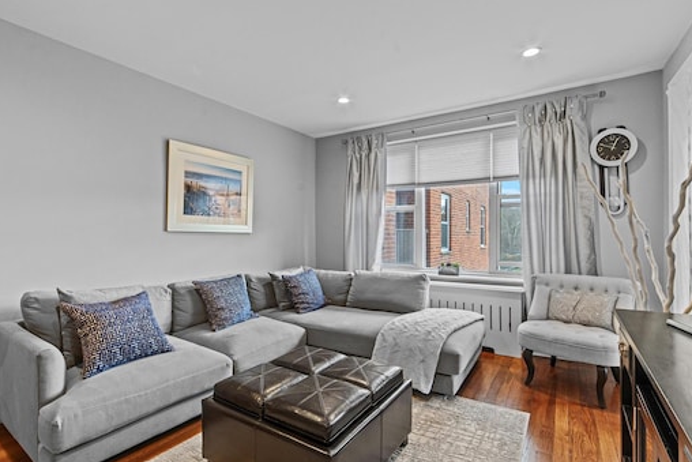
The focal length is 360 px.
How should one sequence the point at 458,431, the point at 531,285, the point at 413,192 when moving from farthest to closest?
the point at 413,192, the point at 531,285, the point at 458,431

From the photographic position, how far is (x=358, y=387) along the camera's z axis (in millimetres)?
1765

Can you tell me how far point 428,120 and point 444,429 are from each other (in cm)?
317

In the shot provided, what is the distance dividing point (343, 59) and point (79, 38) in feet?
6.11

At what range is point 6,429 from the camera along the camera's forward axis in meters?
2.20

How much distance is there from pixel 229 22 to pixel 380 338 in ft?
8.11

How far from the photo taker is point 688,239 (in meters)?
2.38

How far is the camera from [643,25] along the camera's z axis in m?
2.35

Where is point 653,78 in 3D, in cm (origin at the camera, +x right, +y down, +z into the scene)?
(254, -126, 298)

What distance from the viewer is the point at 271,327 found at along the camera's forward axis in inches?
116

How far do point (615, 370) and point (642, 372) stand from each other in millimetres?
1801

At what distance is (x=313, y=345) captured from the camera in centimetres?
313

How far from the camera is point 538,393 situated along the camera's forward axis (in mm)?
2715

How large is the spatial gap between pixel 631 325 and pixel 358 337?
1839mm

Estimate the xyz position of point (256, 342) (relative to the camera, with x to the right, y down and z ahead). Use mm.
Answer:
(-665, 836, 2682)

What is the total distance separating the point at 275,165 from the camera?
4.39 m

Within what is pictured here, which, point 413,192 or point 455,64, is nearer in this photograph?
point 455,64

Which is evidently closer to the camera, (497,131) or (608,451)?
(608,451)

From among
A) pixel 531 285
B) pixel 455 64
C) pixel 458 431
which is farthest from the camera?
pixel 531 285

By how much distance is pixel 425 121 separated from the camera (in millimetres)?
4146

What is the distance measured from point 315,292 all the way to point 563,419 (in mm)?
2263

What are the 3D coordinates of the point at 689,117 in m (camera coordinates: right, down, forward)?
(2.28, -0.75, 2.39)

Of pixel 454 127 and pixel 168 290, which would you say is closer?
pixel 168 290
